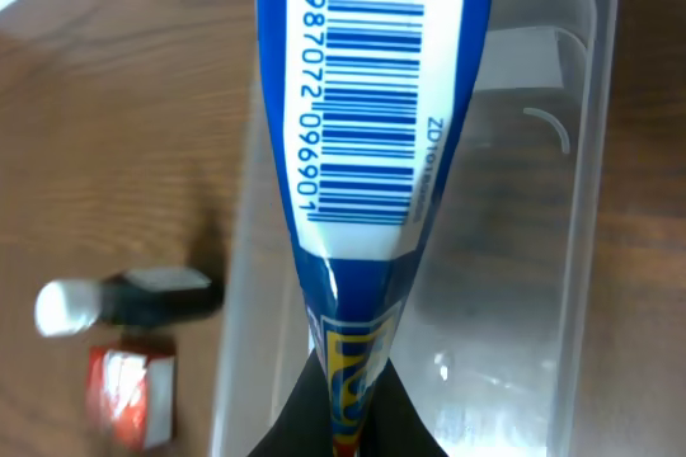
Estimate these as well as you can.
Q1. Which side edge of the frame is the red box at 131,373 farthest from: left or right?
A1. Right.

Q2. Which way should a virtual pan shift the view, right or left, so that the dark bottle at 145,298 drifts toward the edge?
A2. Right.

